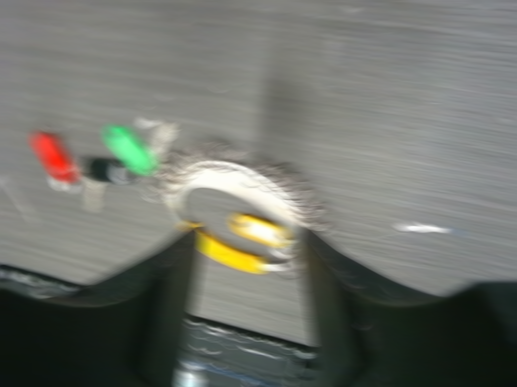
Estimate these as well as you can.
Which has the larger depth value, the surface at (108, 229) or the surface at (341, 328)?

The surface at (108, 229) lies farther out.

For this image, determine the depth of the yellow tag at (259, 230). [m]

Its depth is about 0.269 m.

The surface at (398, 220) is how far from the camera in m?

The camera is 0.248 m from the surface at (398, 220).

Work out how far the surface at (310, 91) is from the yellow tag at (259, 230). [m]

roughly 0.118 m

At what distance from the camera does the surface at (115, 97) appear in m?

About 0.255 m.

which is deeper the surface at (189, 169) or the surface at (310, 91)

Probably the surface at (189, 169).

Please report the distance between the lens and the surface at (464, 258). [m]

About 0.249 m.

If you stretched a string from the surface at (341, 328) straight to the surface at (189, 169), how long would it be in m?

It's about 0.212 m.

